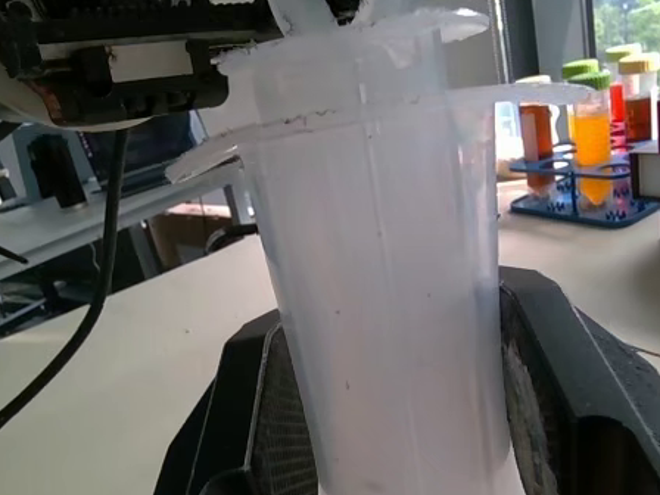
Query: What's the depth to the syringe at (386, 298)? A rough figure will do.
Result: The camera is 3 in from the syringe at (386, 298).
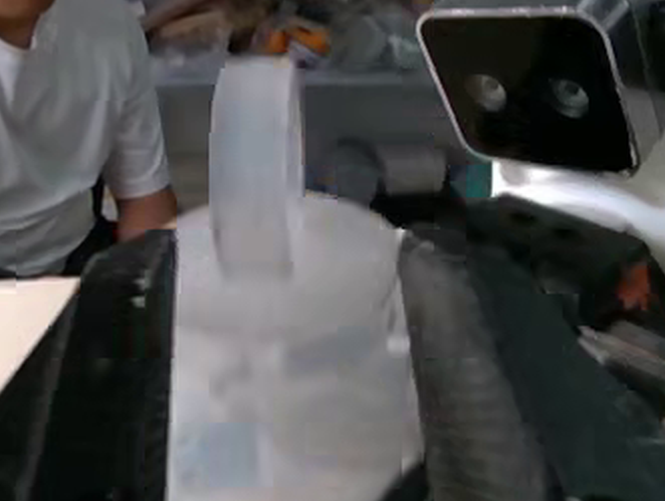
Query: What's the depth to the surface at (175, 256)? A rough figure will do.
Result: The camera is 4 in from the surface at (175, 256).
